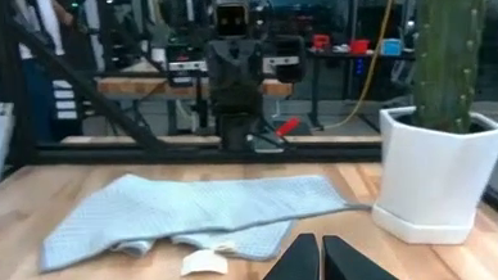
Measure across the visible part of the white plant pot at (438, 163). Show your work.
Physical size ≈ 11.6 cm
Opposite edges: (383, 172), (487, 181)
Size in pixels = √((487 - 383)² + (181 - 172)²) = 104 px
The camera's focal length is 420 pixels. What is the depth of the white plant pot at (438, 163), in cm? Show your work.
Depth = focal length × physical size / size in pixels = 420 × 11.6 / 104 = 46.8 cm
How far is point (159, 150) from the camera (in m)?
0.746
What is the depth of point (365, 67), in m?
4.808
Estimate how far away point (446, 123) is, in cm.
47.4
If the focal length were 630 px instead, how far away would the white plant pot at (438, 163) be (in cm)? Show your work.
Depth = focal length × physical size / size in pixels = 630 × 11.6 / 104 = 70.3 cm
